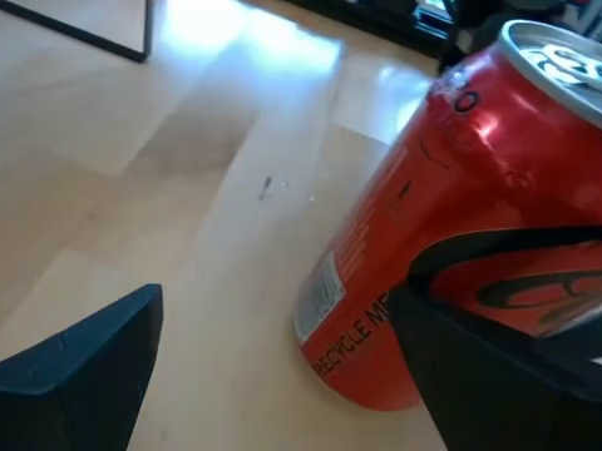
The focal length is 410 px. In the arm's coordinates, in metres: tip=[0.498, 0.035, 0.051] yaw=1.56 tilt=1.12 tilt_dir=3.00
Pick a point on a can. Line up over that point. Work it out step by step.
Can: pixel (427, 213)
Spot straight below the gripper: (233, 378)
Offset right in the picture ~ 0.026 m
Offset up in the picture ~ 0.006 m
Picture right, in the arm's axes = (cos(yaw), sin(yaw)) = (cos(1.56), sin(1.56)) = (0.011, 1.000)
Picture up, in the arm's axes = (-sin(yaw), cos(yaw)) = (-1.000, 0.011)
Move = offset right * picture right + offset up * picture up = 0.026 * (0.011, 1.000) + 0.006 * (-1.000, 0.011) = (-0.006, 0.026) m
New position = tip + move = (0.498, 0.035) + (-0.006, 0.026) = (0.492, 0.061) m
Length of the move = sqrt((-0.006)**2 + 0.026**2) = 0.027 m
Lined up already (within 0.02 m)? 0.027 >= 0.02, so no
